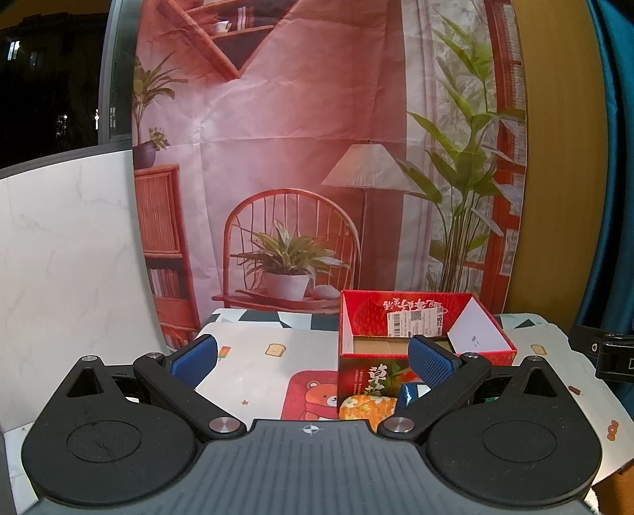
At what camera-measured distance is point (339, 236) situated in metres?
0.810

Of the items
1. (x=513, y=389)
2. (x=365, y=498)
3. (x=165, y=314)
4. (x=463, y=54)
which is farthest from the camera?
(x=165, y=314)

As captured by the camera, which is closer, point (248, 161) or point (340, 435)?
point (340, 435)

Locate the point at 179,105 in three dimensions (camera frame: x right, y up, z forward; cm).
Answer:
(-38.4, 44.5, 69.5)

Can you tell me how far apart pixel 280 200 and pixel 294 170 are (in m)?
0.090

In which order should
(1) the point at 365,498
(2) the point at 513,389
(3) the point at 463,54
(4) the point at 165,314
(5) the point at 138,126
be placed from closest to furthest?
(1) the point at 365,498 → (2) the point at 513,389 → (3) the point at 463,54 → (5) the point at 138,126 → (4) the point at 165,314

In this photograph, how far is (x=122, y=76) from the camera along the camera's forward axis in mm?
841

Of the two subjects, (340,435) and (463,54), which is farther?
(463,54)

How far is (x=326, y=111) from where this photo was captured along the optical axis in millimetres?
685

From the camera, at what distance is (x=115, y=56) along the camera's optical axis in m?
0.787

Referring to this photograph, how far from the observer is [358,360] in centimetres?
41.1

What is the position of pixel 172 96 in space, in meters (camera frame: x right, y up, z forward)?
(-0.411, 0.475, 0.684)

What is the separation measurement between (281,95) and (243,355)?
24.98 inches

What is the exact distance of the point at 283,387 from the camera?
50.5 centimetres

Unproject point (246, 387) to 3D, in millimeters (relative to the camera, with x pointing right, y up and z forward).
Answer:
(-126, -230, 499)

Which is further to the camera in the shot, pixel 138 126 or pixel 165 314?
pixel 165 314

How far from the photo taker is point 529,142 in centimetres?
63.3

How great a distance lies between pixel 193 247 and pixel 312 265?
0.366 metres

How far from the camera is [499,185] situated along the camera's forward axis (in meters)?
0.702

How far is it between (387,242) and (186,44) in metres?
0.828

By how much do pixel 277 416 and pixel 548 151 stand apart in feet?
3.058

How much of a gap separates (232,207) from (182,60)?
47.8cm

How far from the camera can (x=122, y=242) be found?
0.941 m
